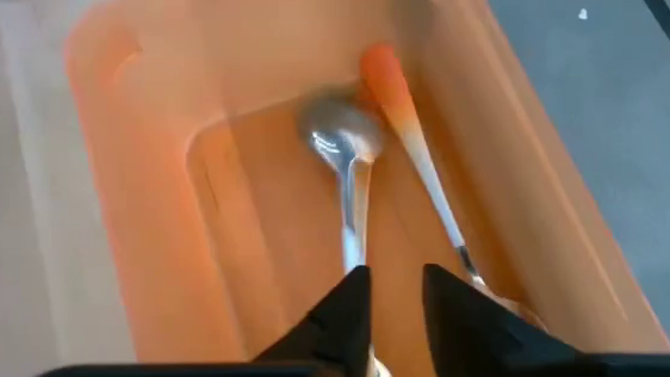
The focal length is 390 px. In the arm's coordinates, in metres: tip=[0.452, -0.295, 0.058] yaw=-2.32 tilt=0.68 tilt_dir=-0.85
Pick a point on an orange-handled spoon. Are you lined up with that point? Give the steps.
Orange-handled spoon: at (388, 84)
Going straight down, the gripper lands at: (378, 300)
Offset right in the picture ≈ 0.003 m
Offset up in the picture ≈ 0.092 m
Picture right, in the arm's axes = (cos(yaw), sin(yaw)) = (cos(-2.32), sin(-2.32)) = (-0.681, -0.732)
Picture up, in the arm's axes = (-sin(yaw), cos(yaw)) = (0.732, -0.681)
Move = offset right · picture right + offset up · picture up = 0.003 · (-0.681, -0.732) + 0.092 · (0.732, -0.681) = (0.065, -0.065) m
Target = tip + move = (0.452, -0.295) + (0.065, -0.065) = (0.517, -0.360) m
Length of the move = √(0.065² + (-0.065)²) = 0.092 m
Lined up (within 0.02 m)? 0.092 ≥ 0.02, so no
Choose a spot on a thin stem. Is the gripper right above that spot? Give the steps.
Thin stem: at (355, 243)
Going straight down, the gripper lands at: (378, 300)
Offset right in the picture ≈ -0.010 m
Offset up in the picture ≈ 0.022 m
Picture right, in the arm's axes = (cos(yaw), sin(yaw)) = (cos(-2.32), sin(-2.32)) = (-0.681, -0.732)
Picture up, in the arm's axes = (-sin(yaw), cos(yaw)) = (0.732, -0.681)
Move = offset right · picture right + offset up · picture up = -0.010 · (-0.681, -0.732) + 0.022 · (0.732, -0.681) = (0.023, -0.008) m
Target = tip + move = (0.452, -0.295) + (0.023, -0.008) = (0.475, -0.303) m
Length of the move = √(0.023² + (-0.008)²) = 0.024 m
Lined up (within 0.02 m)? 0.024 ≥ 0.02, so no
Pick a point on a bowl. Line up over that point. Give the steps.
Bowl: at (242, 227)
Going straight down, the gripper lands at: (378, 300)
Offset right in the picture ≈ -0.059 m
Offset up in the picture ≈ 0.031 m
Picture right, in the arm's axes = (cos(yaw), sin(yaw)) = (cos(-2.32), sin(-2.32)) = (-0.681, -0.732)
Picture up, in the arm's axes = (-sin(yaw), cos(yaw)) = (0.732, -0.681)
Move = offset right · picture right + offset up · picture up = -0.059 · (-0.681, -0.732) + 0.031 · (0.732, -0.681) = (0.063, 0.022) m
Target = tip + move = (0.452, -0.295) + (0.063, 0.022) = (0.515, -0.273) m
Length of the move = √(0.063² + 0.022²) = 0.067 m
Lined up before the move (within 0.02 m)? 0.067 ≥ 0.02, so no
